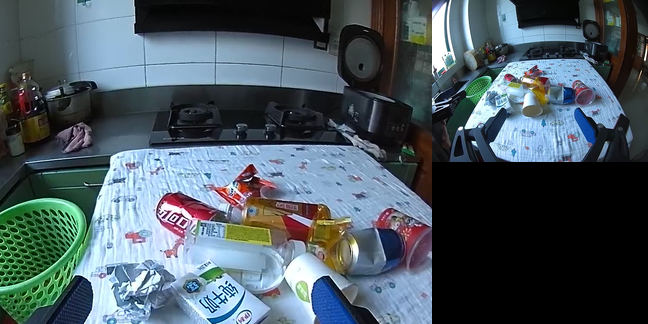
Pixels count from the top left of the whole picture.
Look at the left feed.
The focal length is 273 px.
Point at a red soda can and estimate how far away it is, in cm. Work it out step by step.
Pixel: (180, 214)
Edge pixels: (180, 237), (198, 199)
Span in the image = √((198 − 180)² + (237 − 199)²) = 42 px
Real span ≈ 6.4 cm
Depth = focal length × real span ÷ span in the image = 273 × 6.4 ÷ 42 = 41.6 cm
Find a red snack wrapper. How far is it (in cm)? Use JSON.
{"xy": [244, 183], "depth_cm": 53.0}
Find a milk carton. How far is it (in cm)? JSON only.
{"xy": [222, 310], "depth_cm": 28.5}
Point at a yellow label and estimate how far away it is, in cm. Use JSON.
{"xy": [236, 235], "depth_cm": 34.4}
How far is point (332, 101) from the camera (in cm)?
125.6
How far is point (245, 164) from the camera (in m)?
0.689
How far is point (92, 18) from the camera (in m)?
0.964
